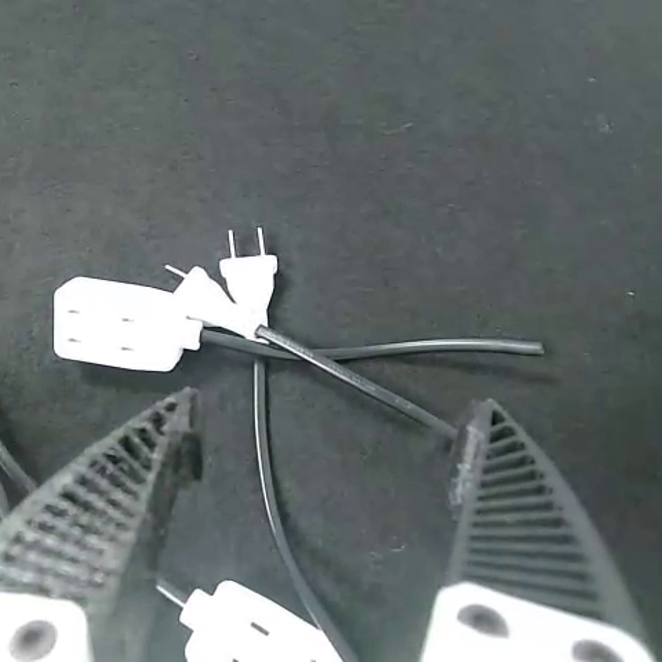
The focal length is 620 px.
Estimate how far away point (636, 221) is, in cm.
25.8
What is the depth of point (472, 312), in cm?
24.9
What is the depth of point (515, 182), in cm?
27.1
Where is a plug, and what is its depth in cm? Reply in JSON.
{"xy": [247, 275], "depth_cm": 25.9}
